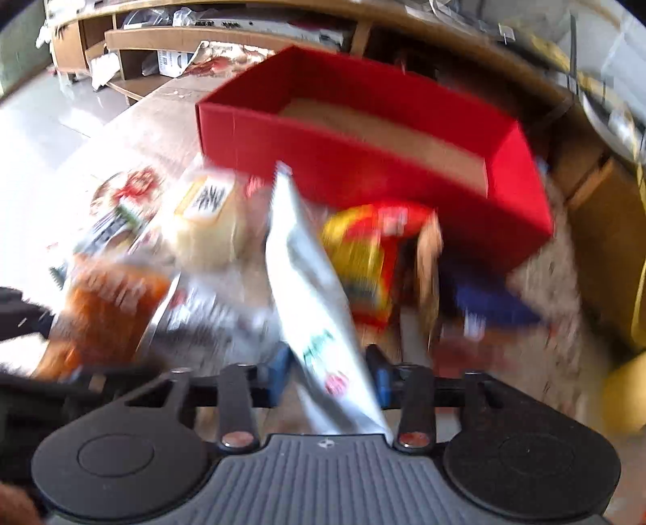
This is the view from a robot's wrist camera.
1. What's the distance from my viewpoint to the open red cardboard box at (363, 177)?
roughly 19.7 cm
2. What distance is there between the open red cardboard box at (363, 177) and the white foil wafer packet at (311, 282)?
roughly 10.9 cm
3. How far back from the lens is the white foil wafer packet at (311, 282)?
roughly 12.1 cm
